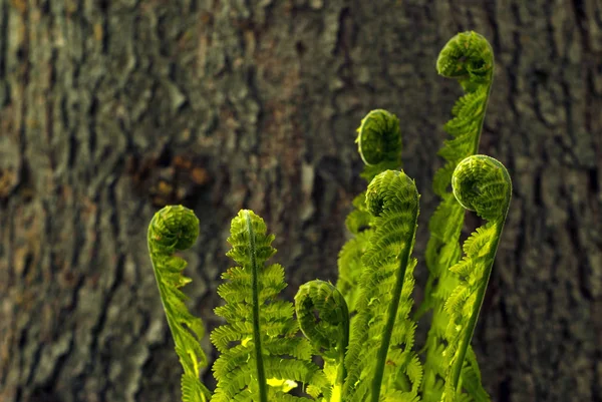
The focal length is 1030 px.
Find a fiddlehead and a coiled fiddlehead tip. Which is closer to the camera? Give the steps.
Fiddlehead: pixel (379, 140), depth: about 71.1 cm
Coiled fiddlehead tip: pixel (322, 314), depth: about 58.4 cm
Depths: 58.4 < 71.1
Closer to the camera: coiled fiddlehead tip
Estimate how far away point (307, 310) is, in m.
0.588
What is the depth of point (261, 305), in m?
0.610
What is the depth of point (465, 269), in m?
0.602
